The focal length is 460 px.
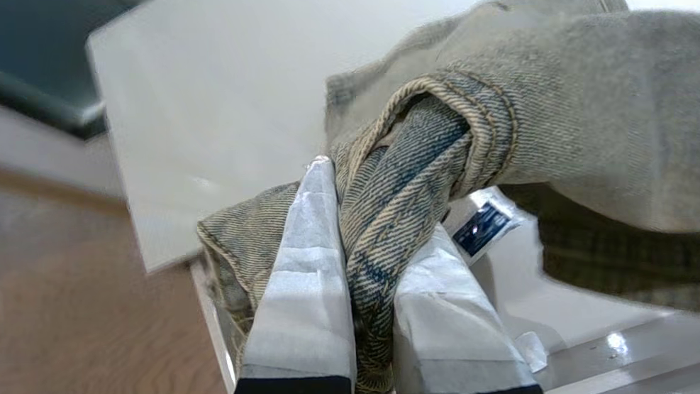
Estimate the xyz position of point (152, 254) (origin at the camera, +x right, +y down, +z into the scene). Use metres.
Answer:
(-0.224, 0.065, 0.507)

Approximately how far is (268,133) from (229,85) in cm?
8.3

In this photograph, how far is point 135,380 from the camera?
3.687 feet

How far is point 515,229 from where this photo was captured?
24.69 inches

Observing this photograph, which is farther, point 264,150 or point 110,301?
point 110,301

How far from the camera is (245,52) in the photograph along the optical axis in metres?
0.55

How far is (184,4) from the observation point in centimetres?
57.9

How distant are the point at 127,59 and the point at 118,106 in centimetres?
6.5

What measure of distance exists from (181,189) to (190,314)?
713 millimetres

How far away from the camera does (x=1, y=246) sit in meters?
1.31

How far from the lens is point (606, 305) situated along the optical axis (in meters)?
0.60

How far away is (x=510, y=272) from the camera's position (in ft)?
2.06

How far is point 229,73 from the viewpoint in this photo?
1.780ft

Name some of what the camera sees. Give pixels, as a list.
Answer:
- jeans (396,221)

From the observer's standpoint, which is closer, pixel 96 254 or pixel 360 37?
pixel 360 37

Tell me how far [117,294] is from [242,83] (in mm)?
911

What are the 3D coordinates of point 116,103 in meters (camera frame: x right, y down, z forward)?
(-0.299, -0.120, 0.568)

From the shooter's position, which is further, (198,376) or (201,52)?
(198,376)
